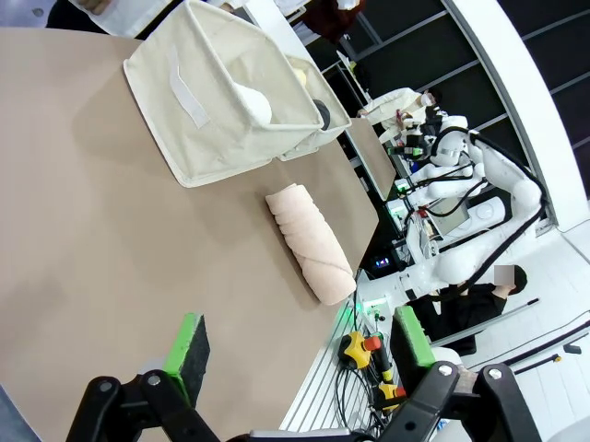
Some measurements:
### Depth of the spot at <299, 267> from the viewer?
Somewhere near 57.4 cm.

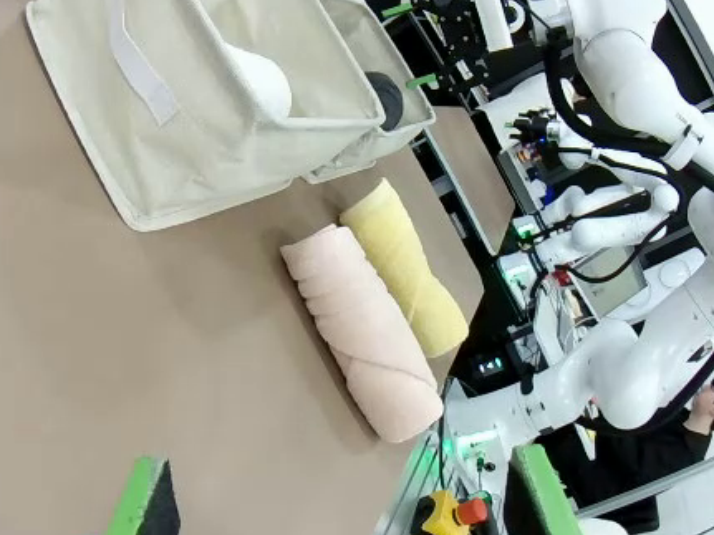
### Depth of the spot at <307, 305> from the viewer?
Somewhere near 56.0 cm.

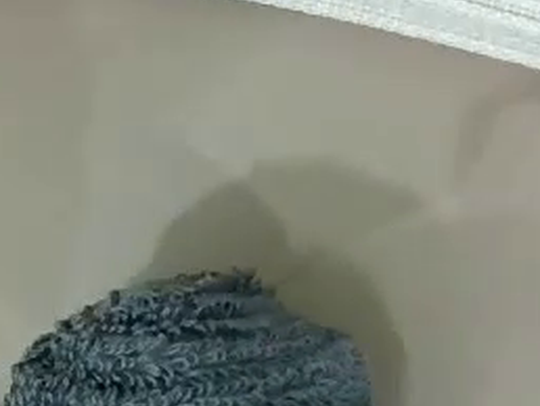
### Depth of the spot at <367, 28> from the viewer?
Somewhere near 15.2 cm.

